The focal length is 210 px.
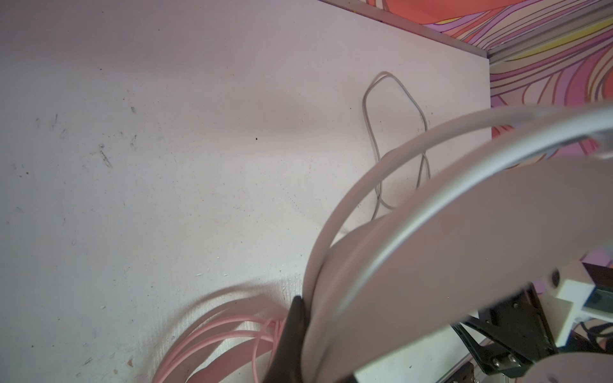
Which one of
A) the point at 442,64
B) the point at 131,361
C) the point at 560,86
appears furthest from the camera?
the point at 560,86

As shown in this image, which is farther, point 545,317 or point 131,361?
point 545,317

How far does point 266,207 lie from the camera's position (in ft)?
0.95

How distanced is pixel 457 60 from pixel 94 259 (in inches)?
28.15

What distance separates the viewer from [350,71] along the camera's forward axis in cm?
35.3

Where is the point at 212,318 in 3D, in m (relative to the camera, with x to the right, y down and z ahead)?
(-0.115, 0.148, 0.259)

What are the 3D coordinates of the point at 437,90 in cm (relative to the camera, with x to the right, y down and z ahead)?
(28.3, -19.8, 46.5)

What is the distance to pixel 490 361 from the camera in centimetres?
25.0

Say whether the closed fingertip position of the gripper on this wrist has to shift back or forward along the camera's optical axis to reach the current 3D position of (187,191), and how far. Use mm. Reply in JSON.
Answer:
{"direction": "forward", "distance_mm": 151}

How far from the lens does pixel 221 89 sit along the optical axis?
260 millimetres

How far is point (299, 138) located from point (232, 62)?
12.1 cm

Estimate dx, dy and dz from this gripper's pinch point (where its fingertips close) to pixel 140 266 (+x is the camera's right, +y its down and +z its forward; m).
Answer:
(-0.175, 0.026, 0.131)

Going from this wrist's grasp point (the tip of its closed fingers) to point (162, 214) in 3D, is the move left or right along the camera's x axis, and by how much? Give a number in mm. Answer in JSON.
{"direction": "left", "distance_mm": 157}

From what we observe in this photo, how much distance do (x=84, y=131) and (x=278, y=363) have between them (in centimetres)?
26.6

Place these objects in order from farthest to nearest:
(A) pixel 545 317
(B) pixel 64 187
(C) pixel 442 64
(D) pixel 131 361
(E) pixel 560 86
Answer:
(E) pixel 560 86, (C) pixel 442 64, (A) pixel 545 317, (D) pixel 131 361, (B) pixel 64 187

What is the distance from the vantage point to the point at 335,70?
13.33 inches

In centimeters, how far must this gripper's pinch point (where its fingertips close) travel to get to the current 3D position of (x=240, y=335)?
18.6

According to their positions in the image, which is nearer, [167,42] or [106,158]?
[106,158]

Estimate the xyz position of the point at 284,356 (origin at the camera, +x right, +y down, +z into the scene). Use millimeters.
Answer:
(-7, 47, 64)

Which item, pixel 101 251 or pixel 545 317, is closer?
pixel 101 251

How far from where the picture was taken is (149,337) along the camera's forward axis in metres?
0.23

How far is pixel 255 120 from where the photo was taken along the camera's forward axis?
0.918ft

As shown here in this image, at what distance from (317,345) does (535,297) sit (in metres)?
0.35

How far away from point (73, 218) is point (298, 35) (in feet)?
1.08

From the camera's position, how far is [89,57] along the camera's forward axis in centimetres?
20.5

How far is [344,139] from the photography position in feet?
1.14

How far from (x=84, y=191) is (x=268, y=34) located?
0.872 feet
